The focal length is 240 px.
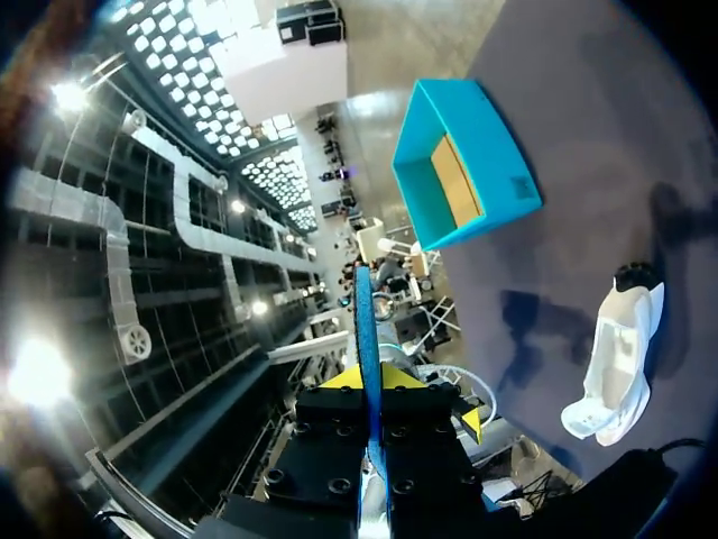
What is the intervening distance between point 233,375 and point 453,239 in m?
6.357

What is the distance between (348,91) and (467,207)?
566.6cm

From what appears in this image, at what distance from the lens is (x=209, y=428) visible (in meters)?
2.958

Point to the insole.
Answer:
(364, 325)

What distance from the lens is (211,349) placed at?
4.379m

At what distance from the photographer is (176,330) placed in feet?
11.277

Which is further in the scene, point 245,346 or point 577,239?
point 245,346

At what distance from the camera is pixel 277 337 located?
23.400ft

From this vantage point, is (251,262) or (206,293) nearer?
(206,293)

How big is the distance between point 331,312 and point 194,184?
575.5cm

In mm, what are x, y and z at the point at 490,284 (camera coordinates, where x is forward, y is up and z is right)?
(604, -24, 323)

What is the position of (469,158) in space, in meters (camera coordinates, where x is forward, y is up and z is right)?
(0.318, 0.184, 0.149)

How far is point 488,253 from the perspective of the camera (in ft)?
1.869

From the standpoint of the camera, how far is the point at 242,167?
637.3cm

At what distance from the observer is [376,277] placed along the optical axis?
368.8 cm

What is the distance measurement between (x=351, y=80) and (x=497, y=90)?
5125 mm

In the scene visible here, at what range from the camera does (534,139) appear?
0.286 meters

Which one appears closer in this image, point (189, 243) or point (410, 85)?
point (410, 85)
